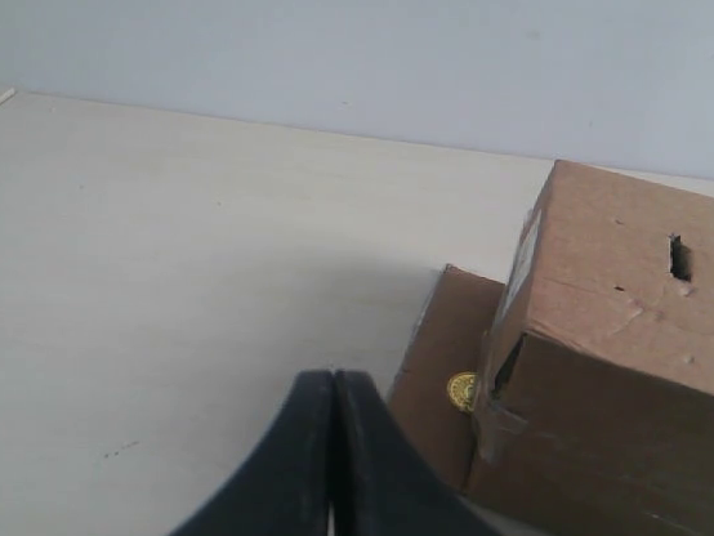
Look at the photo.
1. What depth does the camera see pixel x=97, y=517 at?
29.7 cm.
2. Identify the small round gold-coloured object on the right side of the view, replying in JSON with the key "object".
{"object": "coin"}
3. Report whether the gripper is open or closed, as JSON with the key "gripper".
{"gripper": "closed"}
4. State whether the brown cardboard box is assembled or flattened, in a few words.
It is assembled.
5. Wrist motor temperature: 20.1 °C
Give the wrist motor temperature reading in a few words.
20.1 °C
